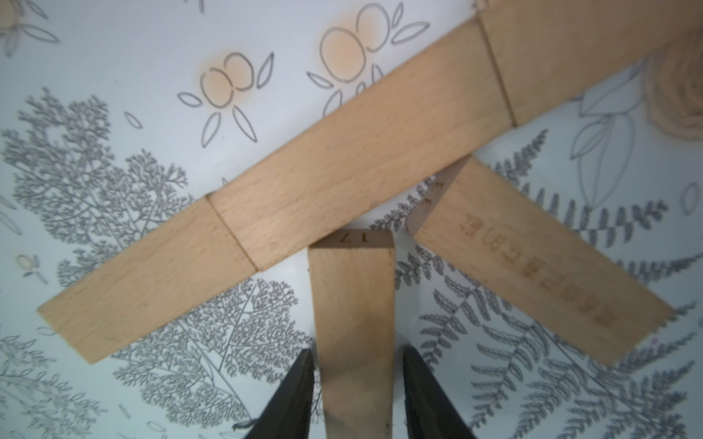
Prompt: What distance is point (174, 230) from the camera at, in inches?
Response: ~2.7 inches

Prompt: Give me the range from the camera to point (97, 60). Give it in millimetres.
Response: ~71 millimetres

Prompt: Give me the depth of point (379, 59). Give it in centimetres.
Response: ~6.8 centimetres

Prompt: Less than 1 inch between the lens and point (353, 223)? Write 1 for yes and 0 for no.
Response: 0

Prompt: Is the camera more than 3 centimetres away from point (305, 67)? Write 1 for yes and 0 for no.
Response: 1

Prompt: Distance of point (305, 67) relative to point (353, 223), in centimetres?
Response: ~4.5 centimetres

